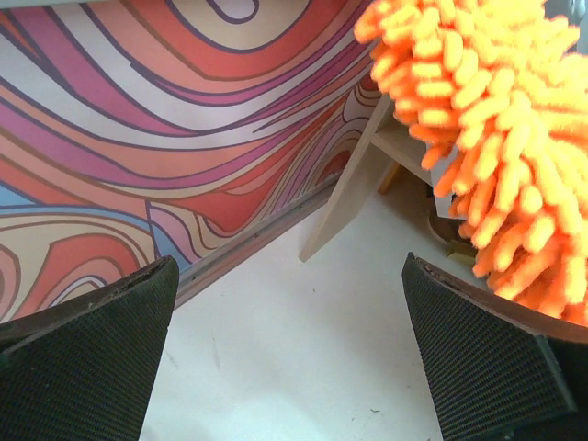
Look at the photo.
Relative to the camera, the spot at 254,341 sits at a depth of 45.3 centimeters.
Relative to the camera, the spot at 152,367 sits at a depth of 12.2 centimeters.
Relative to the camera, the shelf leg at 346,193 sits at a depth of 44.9 centimeters.
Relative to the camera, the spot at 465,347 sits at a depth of 9.6 centimeters.
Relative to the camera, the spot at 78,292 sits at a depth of 39.5 centimeters.
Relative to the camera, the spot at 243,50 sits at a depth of 32.8 centimeters.
